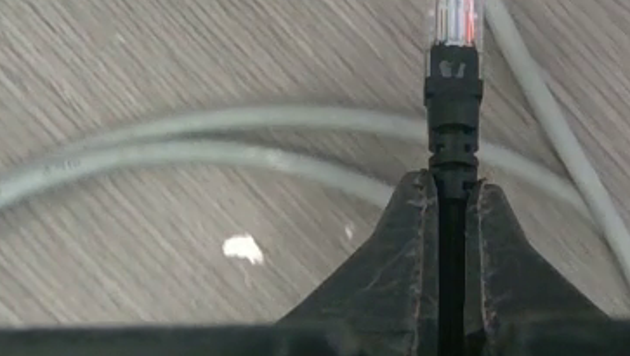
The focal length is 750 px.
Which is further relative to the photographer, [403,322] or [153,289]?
[153,289]

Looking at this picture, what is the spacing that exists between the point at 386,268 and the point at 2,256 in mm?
139

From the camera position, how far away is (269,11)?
0.202 m

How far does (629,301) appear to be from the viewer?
201 mm

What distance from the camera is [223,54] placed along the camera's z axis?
0.667 ft

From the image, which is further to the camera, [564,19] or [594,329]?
[564,19]

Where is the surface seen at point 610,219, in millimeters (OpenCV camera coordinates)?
(80, 12, 195)

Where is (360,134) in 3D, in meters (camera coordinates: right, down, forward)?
(0.013, -0.012, 0.202)

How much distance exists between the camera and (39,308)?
0.208m

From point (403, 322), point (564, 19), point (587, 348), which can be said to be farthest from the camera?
point (564, 19)

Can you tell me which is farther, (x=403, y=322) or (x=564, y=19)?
(x=564, y=19)

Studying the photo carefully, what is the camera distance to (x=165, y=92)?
0.204 meters

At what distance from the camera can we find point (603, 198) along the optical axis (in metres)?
0.195

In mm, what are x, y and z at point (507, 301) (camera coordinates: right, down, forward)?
(22, 14, 84)

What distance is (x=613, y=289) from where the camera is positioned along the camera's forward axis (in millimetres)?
201

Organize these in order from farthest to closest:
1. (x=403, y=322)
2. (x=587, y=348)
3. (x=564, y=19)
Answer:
(x=564, y=19)
(x=403, y=322)
(x=587, y=348)

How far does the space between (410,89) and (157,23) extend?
6.8 centimetres

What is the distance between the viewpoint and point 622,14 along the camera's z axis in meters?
0.198

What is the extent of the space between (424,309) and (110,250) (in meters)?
0.137

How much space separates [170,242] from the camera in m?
0.206

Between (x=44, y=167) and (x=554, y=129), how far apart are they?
0.130 meters

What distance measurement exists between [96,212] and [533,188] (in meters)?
0.114

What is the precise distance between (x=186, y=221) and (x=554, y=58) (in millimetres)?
107
